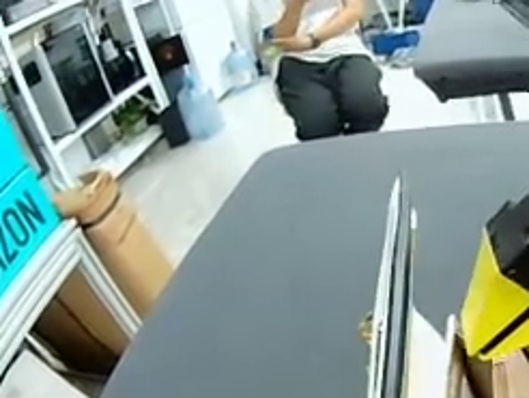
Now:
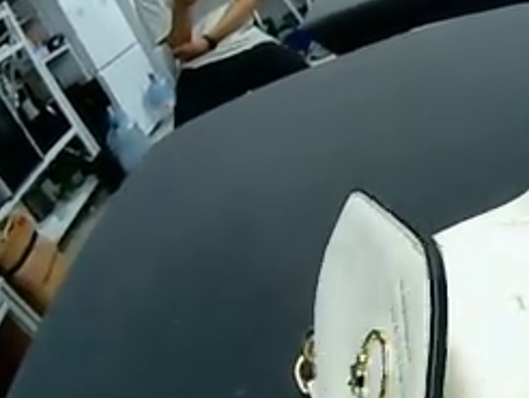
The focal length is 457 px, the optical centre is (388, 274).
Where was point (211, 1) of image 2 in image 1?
[323, 1]
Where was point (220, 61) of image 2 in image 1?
[317, 61]
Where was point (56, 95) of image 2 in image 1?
[138, 42]
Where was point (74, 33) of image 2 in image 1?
out of view
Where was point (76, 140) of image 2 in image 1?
[147, 90]
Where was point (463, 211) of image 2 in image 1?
out of view
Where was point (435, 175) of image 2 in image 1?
out of view
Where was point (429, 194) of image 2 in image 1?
out of view
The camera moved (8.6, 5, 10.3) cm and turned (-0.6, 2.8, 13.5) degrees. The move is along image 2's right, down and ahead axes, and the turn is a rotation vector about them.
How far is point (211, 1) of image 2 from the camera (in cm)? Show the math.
Match in image 1: (323, 1)
Lens distortion: too large to triangulate
Depth by eye ≈ 133.6 cm
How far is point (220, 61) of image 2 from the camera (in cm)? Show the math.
Match in image 1: (317, 61)
Lens distortion: too large to triangulate
Depth by eye ≈ 134.4 cm
